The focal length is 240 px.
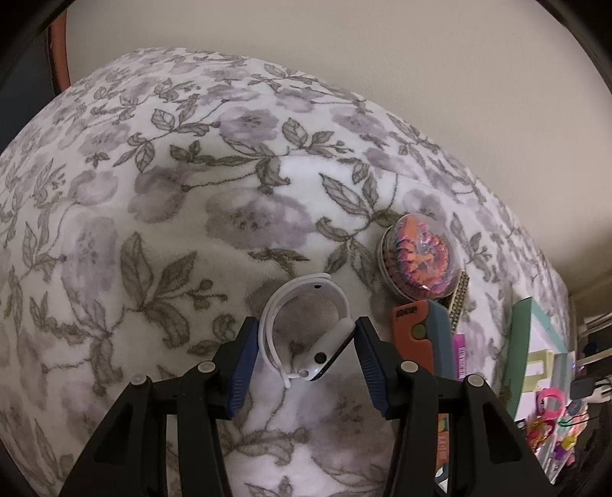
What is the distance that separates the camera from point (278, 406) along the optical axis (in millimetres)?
120

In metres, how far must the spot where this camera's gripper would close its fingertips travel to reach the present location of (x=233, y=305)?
0.045

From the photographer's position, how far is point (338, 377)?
13.6 centimetres

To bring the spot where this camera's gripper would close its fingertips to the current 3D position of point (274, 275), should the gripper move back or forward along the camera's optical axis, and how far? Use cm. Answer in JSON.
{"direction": "forward", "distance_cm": 2.1}

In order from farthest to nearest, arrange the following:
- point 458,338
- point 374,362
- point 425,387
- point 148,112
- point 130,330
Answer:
point 148,112
point 458,338
point 130,330
point 374,362
point 425,387

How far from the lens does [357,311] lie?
157 millimetres

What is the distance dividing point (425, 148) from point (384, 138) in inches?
2.93

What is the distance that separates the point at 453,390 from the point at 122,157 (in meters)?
0.284

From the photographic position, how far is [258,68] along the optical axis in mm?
269

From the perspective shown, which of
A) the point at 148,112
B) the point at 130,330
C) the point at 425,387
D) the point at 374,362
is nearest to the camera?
the point at 425,387

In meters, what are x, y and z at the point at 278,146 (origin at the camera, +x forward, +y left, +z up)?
(0.199, 0.025, 0.108)

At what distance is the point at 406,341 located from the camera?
5.44 inches

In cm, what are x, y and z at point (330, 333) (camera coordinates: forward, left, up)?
(10.9, -1.2, -3.4)

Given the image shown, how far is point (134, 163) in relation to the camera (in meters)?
0.157

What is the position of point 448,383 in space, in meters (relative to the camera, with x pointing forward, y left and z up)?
(0.067, -0.053, -0.045)

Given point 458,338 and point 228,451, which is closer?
point 228,451

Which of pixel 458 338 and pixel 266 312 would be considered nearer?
pixel 266 312

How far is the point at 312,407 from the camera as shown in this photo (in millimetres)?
124

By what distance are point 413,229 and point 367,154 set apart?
0.114m

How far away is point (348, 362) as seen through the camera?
0.141 m

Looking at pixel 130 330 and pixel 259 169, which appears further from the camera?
pixel 259 169

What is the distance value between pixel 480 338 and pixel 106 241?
0.335m

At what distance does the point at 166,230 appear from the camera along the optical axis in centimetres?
14.3

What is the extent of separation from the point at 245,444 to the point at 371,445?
84mm

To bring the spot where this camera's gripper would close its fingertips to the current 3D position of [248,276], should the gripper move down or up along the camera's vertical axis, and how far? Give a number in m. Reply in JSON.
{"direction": "up", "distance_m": 0.026}

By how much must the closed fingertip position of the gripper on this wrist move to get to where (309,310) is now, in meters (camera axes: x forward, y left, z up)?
(0.018, -0.003, 0.004)

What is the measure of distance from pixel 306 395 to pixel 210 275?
95 mm
